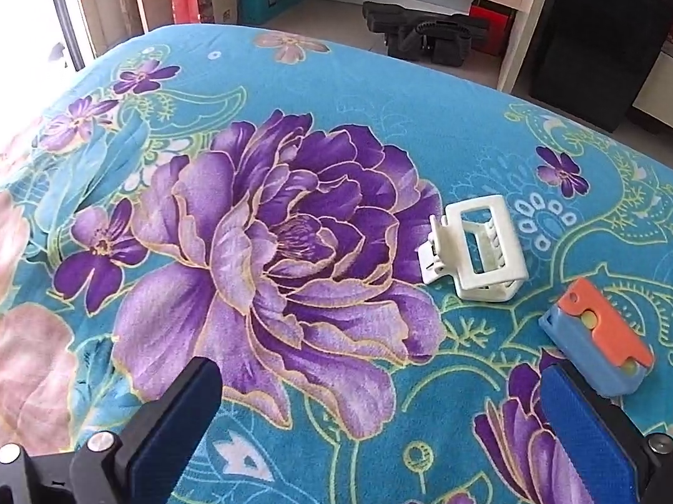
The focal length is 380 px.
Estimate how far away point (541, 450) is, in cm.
15.9
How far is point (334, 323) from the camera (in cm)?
18.7
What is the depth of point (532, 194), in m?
0.243
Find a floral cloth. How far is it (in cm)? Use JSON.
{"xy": [233, 195], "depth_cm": 22.3}
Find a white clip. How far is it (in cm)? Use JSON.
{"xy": [445, 254], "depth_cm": 18.3}
